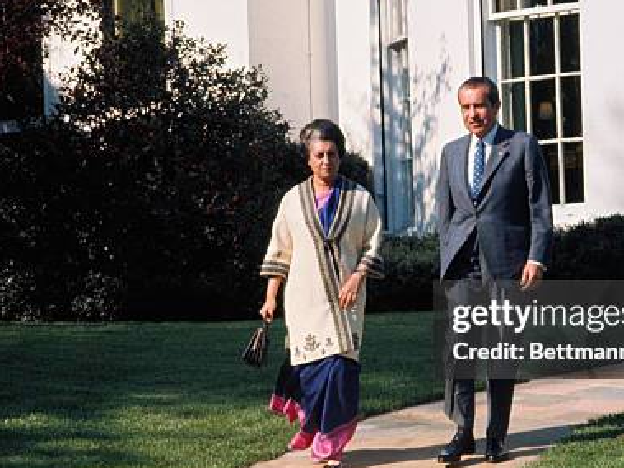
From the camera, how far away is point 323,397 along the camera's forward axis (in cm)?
804

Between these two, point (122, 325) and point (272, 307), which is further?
point (122, 325)

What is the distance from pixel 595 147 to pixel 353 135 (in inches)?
175

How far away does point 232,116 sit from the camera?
17069 mm

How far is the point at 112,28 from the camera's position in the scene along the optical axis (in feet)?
56.6

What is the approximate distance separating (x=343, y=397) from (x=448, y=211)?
1037mm

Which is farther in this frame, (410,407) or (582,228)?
(582,228)

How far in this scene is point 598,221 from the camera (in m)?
15.4

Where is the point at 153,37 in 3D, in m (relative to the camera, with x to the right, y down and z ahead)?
(-1.64, -2.04, 17.34)

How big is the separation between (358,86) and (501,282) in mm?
12222

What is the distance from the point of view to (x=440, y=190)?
8.21 meters

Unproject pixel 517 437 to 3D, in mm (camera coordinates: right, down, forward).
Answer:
(1071, 1058, 8681)

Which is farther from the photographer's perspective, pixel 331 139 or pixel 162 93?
pixel 162 93

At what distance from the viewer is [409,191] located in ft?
61.0

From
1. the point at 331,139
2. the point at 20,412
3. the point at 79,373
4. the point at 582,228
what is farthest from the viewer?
the point at 582,228

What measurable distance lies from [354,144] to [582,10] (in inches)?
173

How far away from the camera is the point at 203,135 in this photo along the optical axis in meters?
16.9

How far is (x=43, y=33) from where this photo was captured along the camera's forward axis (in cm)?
1378

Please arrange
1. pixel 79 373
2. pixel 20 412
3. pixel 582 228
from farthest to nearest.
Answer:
pixel 582 228, pixel 79 373, pixel 20 412

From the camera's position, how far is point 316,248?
315 inches

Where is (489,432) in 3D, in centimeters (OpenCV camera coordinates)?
(85, 95, 797)

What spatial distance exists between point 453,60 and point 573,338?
719 cm

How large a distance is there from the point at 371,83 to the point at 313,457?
1173 centimetres
